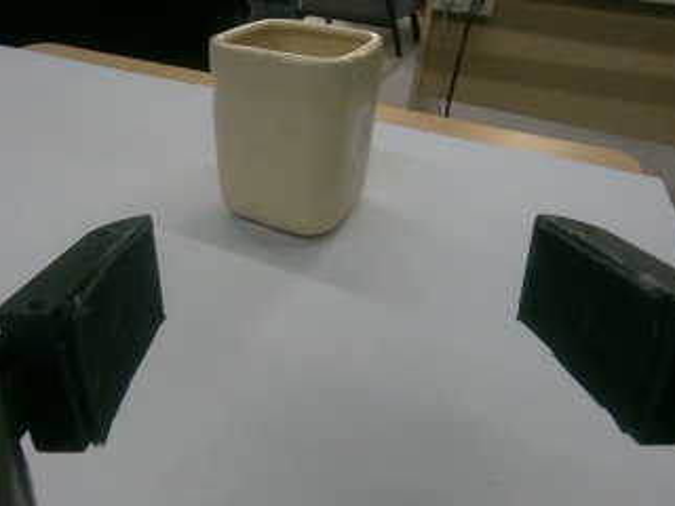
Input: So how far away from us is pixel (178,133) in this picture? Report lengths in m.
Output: 0.40m
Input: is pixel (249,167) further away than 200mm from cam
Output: yes
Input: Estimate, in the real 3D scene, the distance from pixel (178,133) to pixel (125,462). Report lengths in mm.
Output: 302mm
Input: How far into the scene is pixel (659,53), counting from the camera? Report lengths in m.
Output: 1.31m
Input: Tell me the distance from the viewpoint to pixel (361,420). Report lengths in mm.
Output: 190mm
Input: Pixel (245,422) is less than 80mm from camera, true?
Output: no
